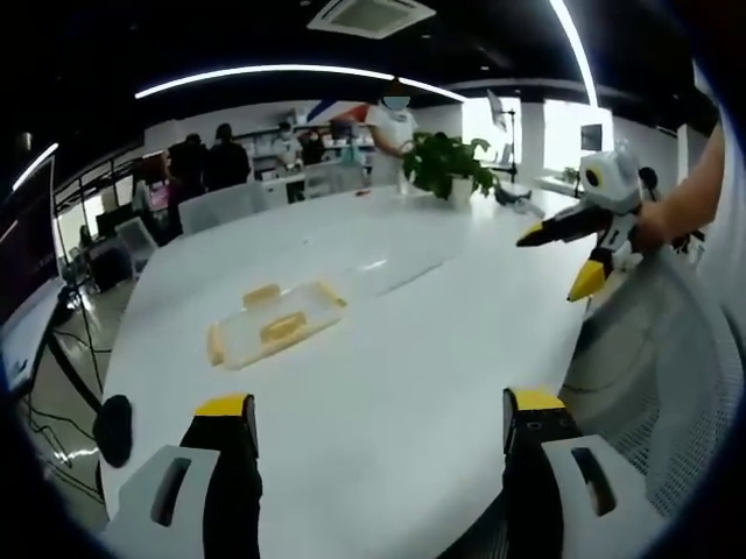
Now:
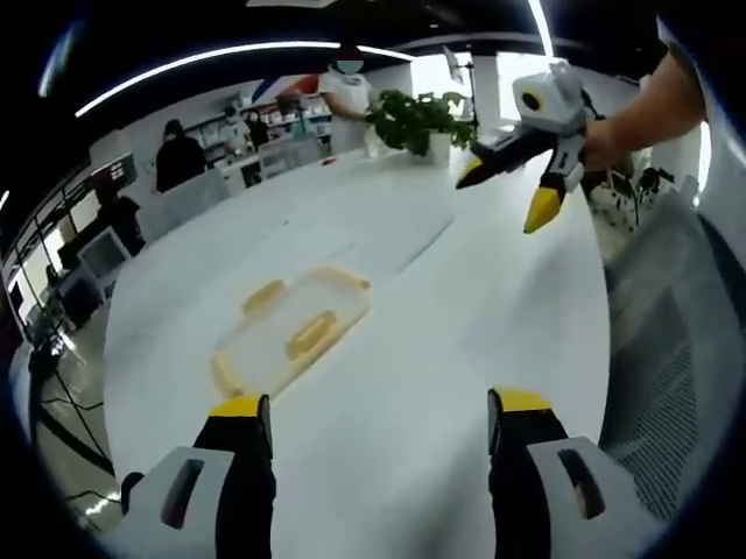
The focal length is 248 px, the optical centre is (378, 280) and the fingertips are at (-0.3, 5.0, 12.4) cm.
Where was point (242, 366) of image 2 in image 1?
[227, 339]
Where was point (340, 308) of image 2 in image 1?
[313, 314]
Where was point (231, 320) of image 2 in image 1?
[234, 309]
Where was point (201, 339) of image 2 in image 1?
[205, 318]
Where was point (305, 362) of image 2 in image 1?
[273, 347]
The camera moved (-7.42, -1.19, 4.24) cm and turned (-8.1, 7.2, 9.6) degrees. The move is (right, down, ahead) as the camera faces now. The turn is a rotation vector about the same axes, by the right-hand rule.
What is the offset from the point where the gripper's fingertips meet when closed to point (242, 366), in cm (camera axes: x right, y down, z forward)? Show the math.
Same point in image 1: (227, 339)
Lens distortion: too large to triangulate
Depth ≈ 21.6 cm
Right of the camera ≈ -14.0 cm
Down from the camera ≈ 8.8 cm
From the fingertips = (right, down, depth) − fingertips = (-14.0, 8.8, 21.6) − (-0.3, 5.0, 12.4) = (-13.7, 3.8, 9.2) cm
Between the fingers? no
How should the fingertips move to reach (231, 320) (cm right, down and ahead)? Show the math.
Same point in image 1: (234, 309)
Lens distortion: too large to triangulate
Depth ≈ 27.1 cm
Right of the camera ≈ -18.7 cm
Down from the camera ≈ 5.1 cm
From the fingertips = (right, down, depth) − fingertips = (-18.7, 5.1, 27.1) − (-0.3, 5.0, 12.4) = (-18.4, 0.1, 14.7) cm
Between the fingers? no
